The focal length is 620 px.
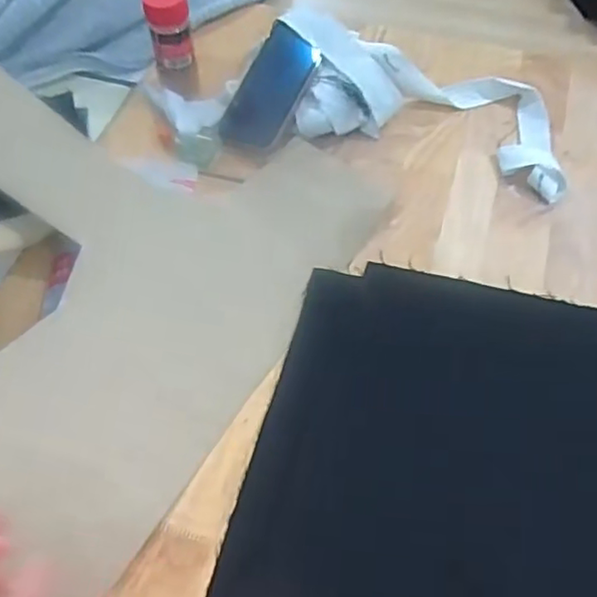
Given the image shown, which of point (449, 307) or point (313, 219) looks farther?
point (313, 219)

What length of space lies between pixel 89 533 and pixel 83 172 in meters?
0.323

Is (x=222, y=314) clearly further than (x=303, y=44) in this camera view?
No

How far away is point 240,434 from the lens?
0.462 metres

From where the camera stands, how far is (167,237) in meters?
0.541

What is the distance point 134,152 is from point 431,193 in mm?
287

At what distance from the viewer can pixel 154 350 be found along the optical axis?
1.590 ft

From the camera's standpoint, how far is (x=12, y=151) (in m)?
0.545

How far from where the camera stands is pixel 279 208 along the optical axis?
0.575 m

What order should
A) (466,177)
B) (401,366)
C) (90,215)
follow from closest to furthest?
(401,366)
(90,215)
(466,177)

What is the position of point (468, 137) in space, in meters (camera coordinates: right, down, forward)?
(0.172, -0.163, 0.630)

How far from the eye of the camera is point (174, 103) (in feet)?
2.085

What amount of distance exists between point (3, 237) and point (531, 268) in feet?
1.448

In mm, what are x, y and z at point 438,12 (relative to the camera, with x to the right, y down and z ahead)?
(167, -343, 747)

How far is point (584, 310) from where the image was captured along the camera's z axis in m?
0.515

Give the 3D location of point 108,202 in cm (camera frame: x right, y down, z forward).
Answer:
(-16.9, -8.5, 55.2)

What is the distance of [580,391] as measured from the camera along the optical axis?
0.465 meters

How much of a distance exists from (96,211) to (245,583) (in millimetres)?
326

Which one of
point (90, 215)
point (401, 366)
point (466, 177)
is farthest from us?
point (466, 177)

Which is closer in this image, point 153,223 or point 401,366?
point 401,366

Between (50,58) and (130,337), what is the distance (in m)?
0.375

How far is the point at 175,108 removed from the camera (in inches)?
24.94

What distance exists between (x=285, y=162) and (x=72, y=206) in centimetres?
19.9
